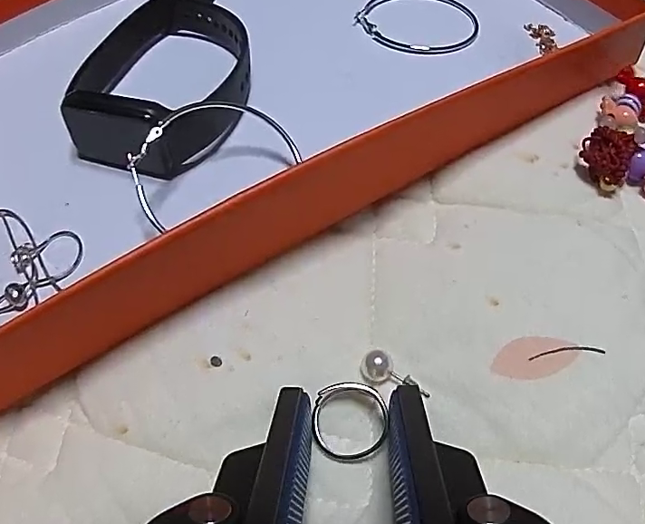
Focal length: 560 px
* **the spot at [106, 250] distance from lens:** 6.3 in
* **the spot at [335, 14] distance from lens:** 8.7 in
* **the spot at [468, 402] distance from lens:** 5.0 in
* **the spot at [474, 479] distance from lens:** 3.4 in
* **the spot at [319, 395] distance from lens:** 5.1 in
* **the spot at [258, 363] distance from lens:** 5.4 in
